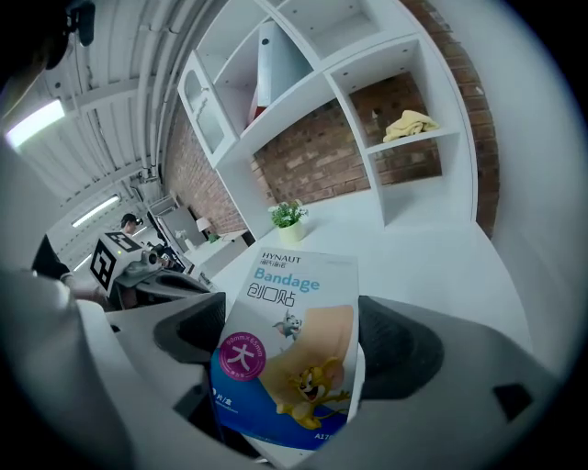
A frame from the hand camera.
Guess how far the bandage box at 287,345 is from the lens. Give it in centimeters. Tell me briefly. 6.5 cm, roughly.
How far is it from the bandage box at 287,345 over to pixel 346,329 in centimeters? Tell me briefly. Best guess: 3.6 cm.
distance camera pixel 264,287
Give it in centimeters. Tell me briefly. About 8.8 cm.
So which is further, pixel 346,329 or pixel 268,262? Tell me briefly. Pixel 268,262 is farther.
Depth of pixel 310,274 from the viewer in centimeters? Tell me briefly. Depth: 9.2 cm.
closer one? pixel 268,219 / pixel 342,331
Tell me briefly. I'd say pixel 342,331.
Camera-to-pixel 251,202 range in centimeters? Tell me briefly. About 86.5 cm from the camera.
